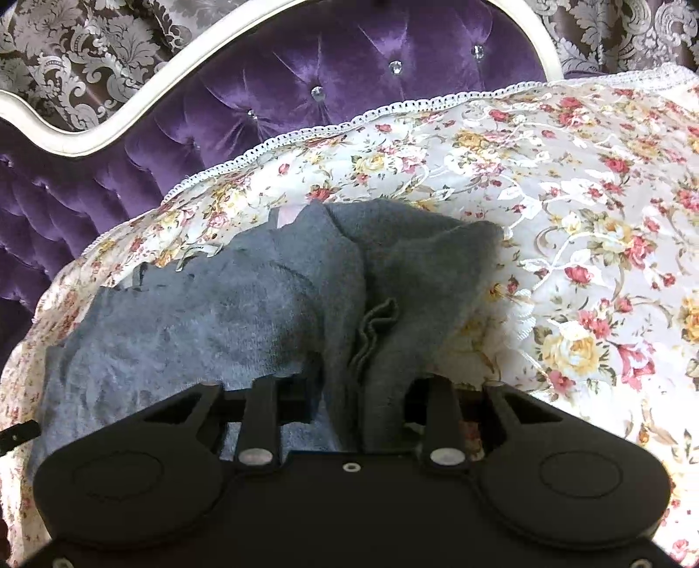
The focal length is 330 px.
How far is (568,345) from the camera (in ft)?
0.406

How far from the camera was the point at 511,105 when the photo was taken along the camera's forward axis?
255 millimetres

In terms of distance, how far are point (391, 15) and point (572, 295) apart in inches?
12.72

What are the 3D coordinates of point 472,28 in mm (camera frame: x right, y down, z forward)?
(131, -286, 257)

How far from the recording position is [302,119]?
0.339 m

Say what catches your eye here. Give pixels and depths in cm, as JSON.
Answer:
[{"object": "bedspread", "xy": [568, 218], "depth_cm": 16.1}]

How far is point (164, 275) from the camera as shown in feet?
0.848

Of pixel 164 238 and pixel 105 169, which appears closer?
pixel 164 238

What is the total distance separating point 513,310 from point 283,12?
37.4cm

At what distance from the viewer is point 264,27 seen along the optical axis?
272 millimetres

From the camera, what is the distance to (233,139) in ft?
1.164

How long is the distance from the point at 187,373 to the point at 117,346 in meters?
0.111

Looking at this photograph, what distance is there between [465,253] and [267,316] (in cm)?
10.0

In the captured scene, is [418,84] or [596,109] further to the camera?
[418,84]

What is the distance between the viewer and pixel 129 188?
409mm

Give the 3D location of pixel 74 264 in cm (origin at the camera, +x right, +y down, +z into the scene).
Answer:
(-44.5, -3.7, 37.8)

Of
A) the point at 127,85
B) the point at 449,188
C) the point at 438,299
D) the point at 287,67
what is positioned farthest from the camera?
the point at 127,85

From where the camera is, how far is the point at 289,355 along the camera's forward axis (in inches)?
5.53
